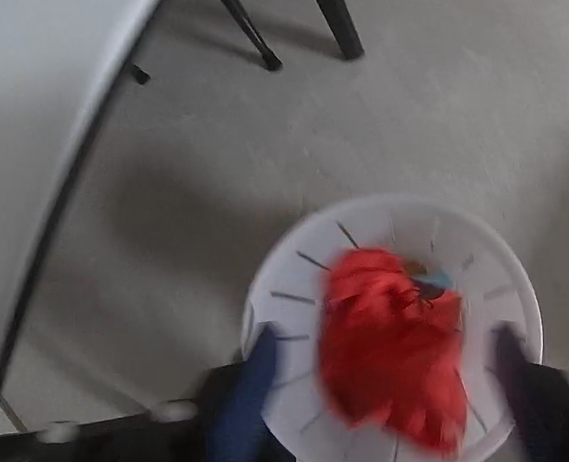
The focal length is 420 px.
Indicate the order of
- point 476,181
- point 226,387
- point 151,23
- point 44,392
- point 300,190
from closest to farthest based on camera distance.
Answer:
point 226,387, point 151,23, point 476,181, point 300,190, point 44,392

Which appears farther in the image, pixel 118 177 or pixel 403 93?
pixel 118 177

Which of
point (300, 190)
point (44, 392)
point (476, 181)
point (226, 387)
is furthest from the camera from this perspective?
point (44, 392)

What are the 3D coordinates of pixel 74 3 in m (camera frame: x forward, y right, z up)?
(0.199, -0.131, 0.128)

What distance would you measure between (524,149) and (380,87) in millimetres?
359

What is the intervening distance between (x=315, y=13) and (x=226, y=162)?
45.7cm

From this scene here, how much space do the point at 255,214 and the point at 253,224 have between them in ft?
0.073

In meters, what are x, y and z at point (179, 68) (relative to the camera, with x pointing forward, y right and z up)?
(1.127, -0.317, 0.454)

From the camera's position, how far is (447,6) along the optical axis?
90.8cm

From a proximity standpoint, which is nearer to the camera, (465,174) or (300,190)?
(465,174)

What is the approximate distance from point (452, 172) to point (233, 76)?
61.2 centimetres

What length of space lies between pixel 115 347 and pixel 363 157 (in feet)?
2.633

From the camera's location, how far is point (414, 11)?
93.3 cm

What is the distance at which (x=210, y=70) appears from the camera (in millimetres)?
1089

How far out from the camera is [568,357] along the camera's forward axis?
698 millimetres

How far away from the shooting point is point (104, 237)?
1111mm

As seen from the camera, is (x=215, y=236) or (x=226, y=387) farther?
(x=215, y=236)

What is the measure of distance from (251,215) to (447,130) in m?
0.481

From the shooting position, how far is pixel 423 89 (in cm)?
89.0

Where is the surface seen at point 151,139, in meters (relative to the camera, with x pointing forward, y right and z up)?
(1.109, -0.373, 0.244)

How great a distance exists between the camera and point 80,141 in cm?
17.3

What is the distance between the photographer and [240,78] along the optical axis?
3.447 feet

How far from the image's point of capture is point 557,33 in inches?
31.72
